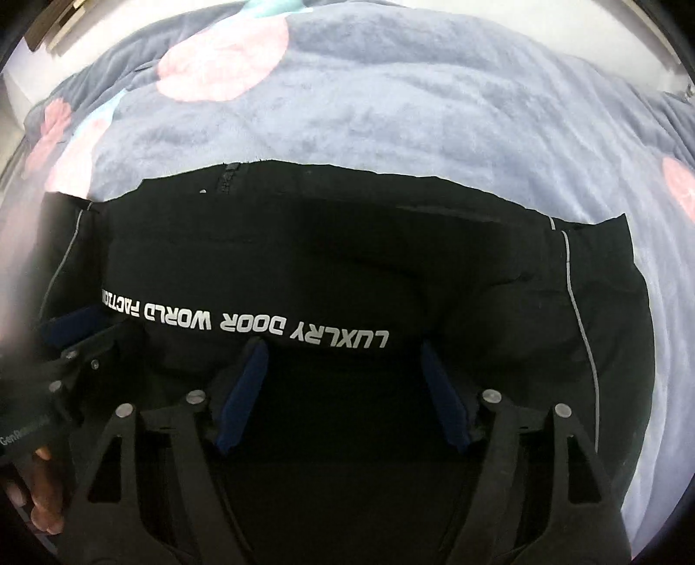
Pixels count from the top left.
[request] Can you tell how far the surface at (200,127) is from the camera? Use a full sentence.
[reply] The photo places the surface at (200,127) at a depth of 9.3 inches.
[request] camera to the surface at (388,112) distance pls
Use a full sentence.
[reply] The surface at (388,112) lies at roughly 8.8 inches from the camera.
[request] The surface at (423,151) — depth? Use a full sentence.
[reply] The distance from the camera to the surface at (423,151) comes out to 8.3 inches.
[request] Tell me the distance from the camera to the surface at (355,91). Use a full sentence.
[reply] As far as I can tell, the surface at (355,91) is 9.2 inches from the camera.
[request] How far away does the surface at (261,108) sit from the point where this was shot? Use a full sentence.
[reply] Looking through the camera, the surface at (261,108) is about 9.5 inches away.
